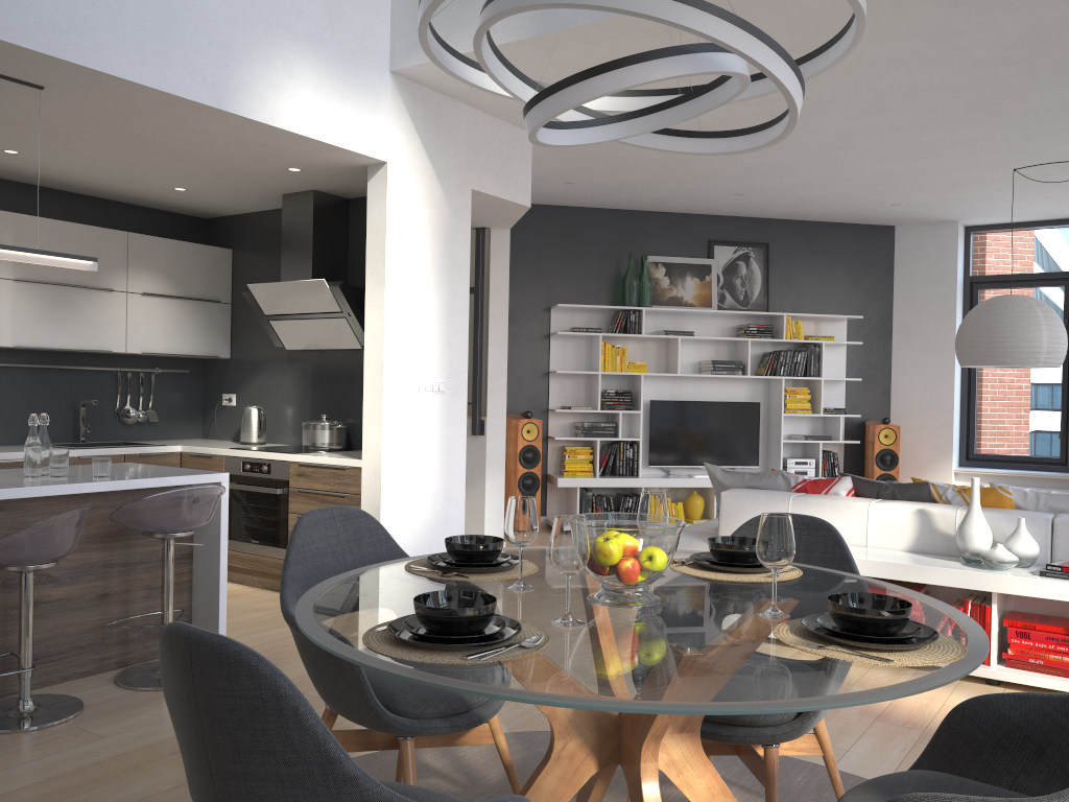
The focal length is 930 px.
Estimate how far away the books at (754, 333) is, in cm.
886.2
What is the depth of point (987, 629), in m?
4.197
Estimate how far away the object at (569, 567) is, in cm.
191.0
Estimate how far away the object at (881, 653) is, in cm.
183.2
